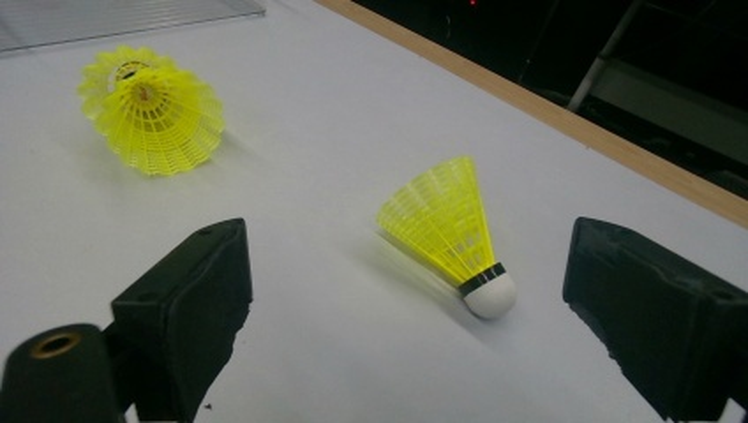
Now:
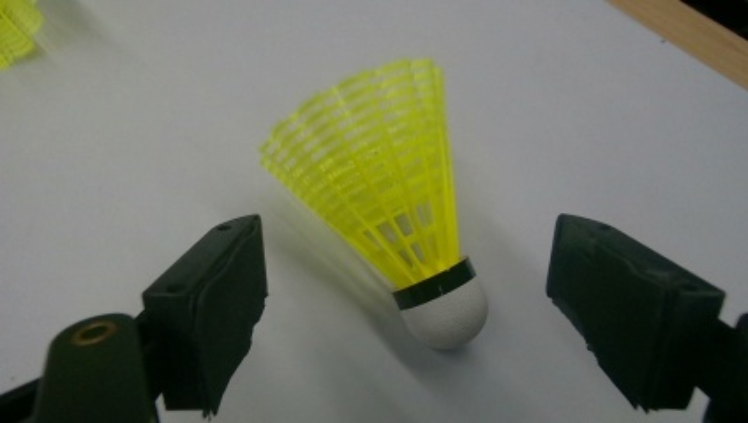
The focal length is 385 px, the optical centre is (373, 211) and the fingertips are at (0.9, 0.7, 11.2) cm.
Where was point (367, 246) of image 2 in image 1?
[442, 258]
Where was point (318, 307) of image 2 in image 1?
[409, 303]
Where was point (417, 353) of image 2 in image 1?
[471, 324]
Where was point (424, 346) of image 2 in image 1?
[475, 318]
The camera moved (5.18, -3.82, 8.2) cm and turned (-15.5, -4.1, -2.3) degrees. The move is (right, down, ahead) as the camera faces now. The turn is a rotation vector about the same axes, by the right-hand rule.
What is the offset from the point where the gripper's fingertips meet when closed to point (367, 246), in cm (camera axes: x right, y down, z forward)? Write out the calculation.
Match in image 1: (442, 258)
Lens distortion: small
Corrected for the turn = (442, 258) rotated by (15.5, 4.1, 2.3) degrees = (471, 156)
Parallax in x = 471 - 367 = 104 px
Pixels from centre = 471 - 373 = 98 px
Depth = (focal length * move right - pixels from centre * move ahead) / parallax = (385 * 5.18 - 98 * 8.2) / 104 = (1994.3 - 803.6) / 104 = 1190.7 / 104 = 11.4 cm
Right of the camera = (x - centre x) * depth / focal length = (367 - 373) * 11.4 / 385 = -0.2 cm
Down from the camera = (y - centre y) * depth / focal length = (246 - 211) * 11.4 / 385 = 1.0 cm
Offset = (right, down, depth) - fingertips = (-0.2, 1.0, 11.4) - (0.9, 0.7, 11.2) = (-1.1, 0.3, 0.2) cm
Is that point where the fingertips would close? yes
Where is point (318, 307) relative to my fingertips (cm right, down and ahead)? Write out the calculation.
Match in image 1: (409, 303)
Lens distortion: small
Corrected for the turn = (409, 303) rotated by (15.5, 4.1, 2.3) degrees = (434, 199)
Parallax in x = 434 - 318 = 116 px
Pixels from centre = 434 - 373 = 61 px
Depth = (focal length * move right - pixels from centre * move ahead) / parallax = (385 * 5.18 - 61 * 8.2) / 116 = (1994.3 - 500.2) / 116 = 1494.1 / 116 = 12.9 cm
Right of the camera = (x - centre x) * depth / focal length = (318 - 373) * 12.9 / 385 = -1.8 cm
Down from the camera = (y - centre y) * depth / focal length = (307 - 211) * 12.9 / 385 = 3.2 cm
Offset = (right, down, depth) - fingertips = (-1.8, 3.2, 12.9) - (0.9, 0.7, 11.2) = (-2.7, 2.5, 1.7) cm
Is that point where the fingertips would close? no
